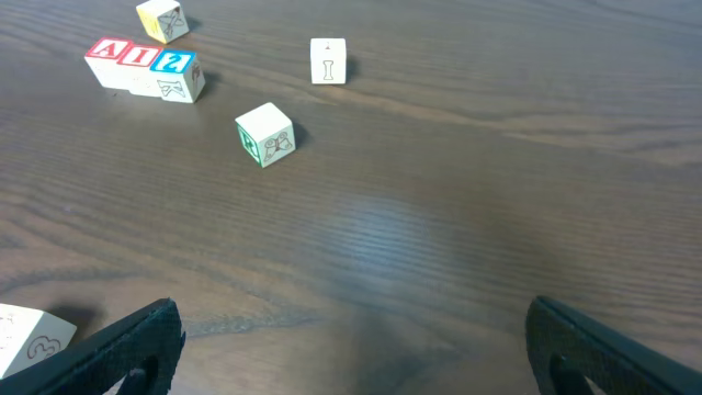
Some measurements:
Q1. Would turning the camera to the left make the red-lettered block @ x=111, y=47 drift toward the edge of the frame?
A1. no

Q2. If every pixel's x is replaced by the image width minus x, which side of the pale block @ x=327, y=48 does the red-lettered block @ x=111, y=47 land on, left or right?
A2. right

